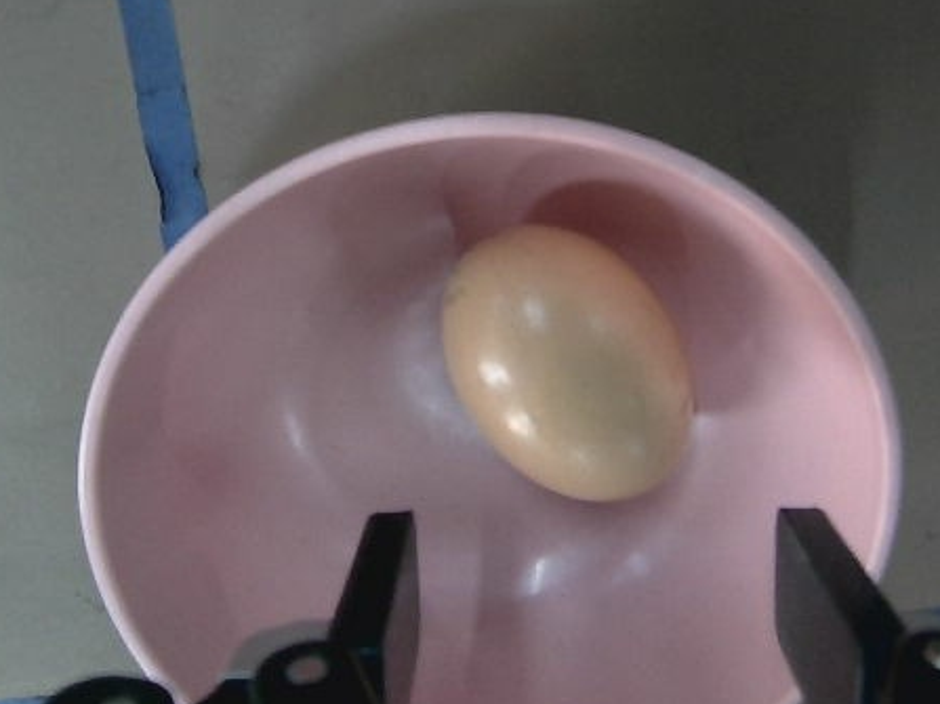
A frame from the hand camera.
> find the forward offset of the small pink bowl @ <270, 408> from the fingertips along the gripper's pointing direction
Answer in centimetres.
3.5
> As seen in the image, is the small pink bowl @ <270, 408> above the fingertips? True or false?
true
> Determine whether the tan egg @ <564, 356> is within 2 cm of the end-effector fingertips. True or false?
false
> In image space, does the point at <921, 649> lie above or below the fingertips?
below
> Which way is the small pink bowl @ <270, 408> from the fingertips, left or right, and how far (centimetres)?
6.2 to the left
